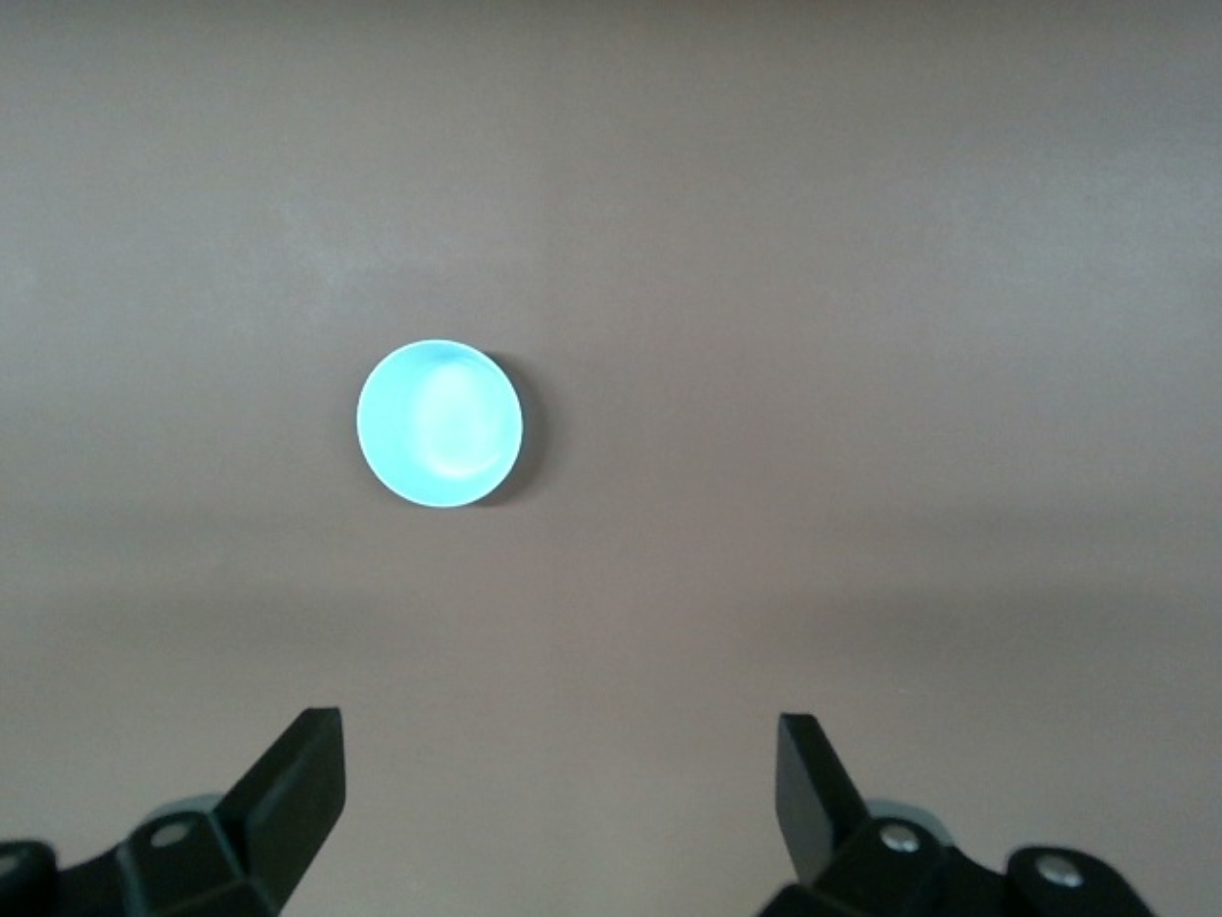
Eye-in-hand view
Tell me how far into the scene the blue bowl sits, measured from the camera. Give it in centimeters. Reply in plain English.
=> Relative to the camera, the blue bowl sits at a depth of 56.2 cm.
Tell me how wide the blue bowl is. Give it in centimeters. Reply in plain English.
=> The span of the blue bowl from edge to edge is 11.8 cm.
